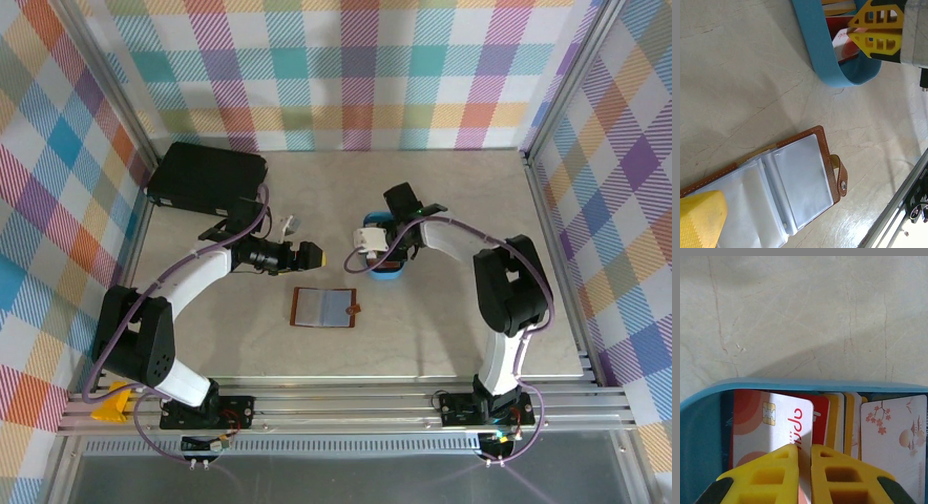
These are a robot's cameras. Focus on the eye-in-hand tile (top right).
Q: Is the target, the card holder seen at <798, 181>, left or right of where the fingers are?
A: left
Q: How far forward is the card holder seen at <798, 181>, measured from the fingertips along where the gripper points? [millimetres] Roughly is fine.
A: 104 millimeters
